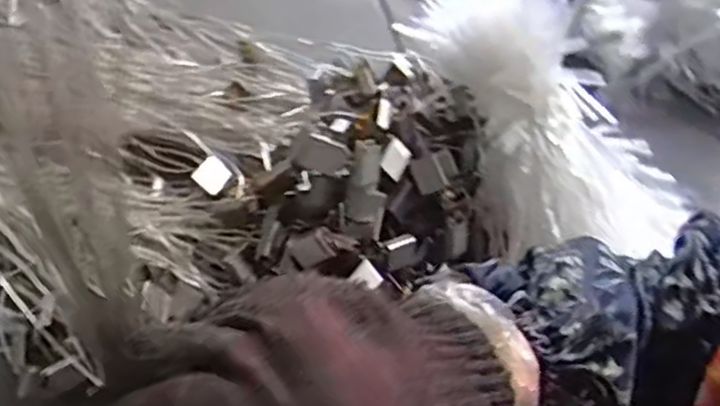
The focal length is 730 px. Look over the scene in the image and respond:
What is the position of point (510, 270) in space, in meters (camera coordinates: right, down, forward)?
(0.067, 0.030, 0.327)

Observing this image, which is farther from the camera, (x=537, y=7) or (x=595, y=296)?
(x=537, y=7)

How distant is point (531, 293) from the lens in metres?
0.315

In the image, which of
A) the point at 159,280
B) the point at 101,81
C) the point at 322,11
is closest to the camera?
the point at 159,280

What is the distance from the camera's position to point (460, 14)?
2.110ft

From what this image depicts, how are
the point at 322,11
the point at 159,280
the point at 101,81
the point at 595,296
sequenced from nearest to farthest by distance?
the point at 595,296
the point at 159,280
the point at 101,81
the point at 322,11

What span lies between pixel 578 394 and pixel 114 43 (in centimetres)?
70.6

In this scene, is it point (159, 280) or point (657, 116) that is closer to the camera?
point (159, 280)

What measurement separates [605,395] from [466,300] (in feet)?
0.227

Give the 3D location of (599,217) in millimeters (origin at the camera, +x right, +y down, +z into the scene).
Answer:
(228, 15, 704)

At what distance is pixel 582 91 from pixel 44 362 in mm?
521

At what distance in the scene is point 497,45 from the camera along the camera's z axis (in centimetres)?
63.4

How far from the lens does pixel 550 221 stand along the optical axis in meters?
0.679

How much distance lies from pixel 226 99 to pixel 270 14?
13.38 inches

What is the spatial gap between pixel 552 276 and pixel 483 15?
0.367 meters

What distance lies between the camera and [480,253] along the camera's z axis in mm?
716

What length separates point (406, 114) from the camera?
665 millimetres

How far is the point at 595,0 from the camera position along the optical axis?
847 mm

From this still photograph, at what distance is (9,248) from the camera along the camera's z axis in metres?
0.657

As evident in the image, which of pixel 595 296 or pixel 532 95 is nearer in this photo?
pixel 595 296

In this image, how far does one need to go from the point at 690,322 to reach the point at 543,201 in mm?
350

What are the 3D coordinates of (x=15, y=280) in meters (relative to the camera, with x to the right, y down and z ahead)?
(-0.312, 0.071, 0.648)

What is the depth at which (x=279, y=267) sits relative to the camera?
2.013ft
